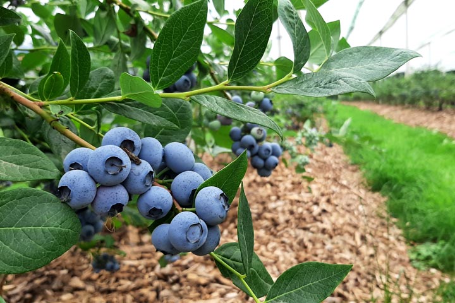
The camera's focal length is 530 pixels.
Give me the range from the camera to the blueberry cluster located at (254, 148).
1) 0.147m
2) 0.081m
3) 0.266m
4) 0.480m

4

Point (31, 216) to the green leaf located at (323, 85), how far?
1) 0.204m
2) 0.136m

2

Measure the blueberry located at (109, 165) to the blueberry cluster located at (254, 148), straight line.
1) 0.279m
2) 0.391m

1

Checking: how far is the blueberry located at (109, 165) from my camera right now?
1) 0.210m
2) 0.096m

1

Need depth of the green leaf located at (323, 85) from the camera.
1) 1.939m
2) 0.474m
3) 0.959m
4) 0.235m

4

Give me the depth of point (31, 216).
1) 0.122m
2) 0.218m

2

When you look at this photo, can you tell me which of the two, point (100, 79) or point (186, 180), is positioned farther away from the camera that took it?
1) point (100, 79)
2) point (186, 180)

1

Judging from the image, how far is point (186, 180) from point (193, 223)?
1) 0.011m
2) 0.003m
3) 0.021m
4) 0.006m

3

